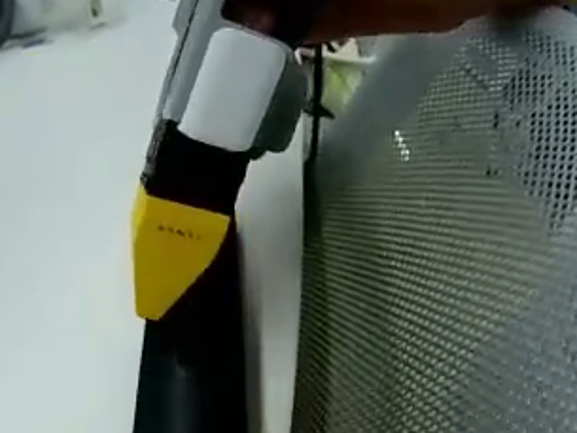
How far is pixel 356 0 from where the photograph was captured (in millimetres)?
127

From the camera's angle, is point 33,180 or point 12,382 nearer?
point 12,382

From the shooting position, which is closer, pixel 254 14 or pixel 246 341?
pixel 254 14

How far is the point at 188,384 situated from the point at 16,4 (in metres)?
0.634

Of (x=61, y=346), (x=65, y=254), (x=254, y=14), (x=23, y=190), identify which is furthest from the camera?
(x=23, y=190)

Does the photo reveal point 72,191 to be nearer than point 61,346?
No

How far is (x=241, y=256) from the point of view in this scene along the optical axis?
190 mm

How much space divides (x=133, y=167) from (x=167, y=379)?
15.8 cm

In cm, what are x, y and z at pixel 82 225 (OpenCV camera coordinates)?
(-10.9, 0.4, 19.3)

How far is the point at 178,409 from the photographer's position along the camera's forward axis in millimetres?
114

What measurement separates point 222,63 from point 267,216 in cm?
13.0

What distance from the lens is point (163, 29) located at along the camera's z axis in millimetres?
505

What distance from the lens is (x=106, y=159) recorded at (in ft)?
0.797

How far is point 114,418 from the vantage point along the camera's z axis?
12.1cm

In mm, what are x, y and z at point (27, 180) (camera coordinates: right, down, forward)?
(-165, -25, 217)

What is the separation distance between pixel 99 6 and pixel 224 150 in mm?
595

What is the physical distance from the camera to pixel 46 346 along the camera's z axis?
0.448 ft

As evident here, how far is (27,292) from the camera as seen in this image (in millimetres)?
155

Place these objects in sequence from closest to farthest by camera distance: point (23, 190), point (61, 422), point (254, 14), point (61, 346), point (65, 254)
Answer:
point (254, 14), point (61, 422), point (61, 346), point (65, 254), point (23, 190)

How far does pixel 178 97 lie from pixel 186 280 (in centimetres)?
5.4

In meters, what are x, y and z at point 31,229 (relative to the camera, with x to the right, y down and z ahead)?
(-0.138, 0.006, 0.185)

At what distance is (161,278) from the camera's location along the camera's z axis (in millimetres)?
114

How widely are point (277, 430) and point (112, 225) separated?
0.441 feet
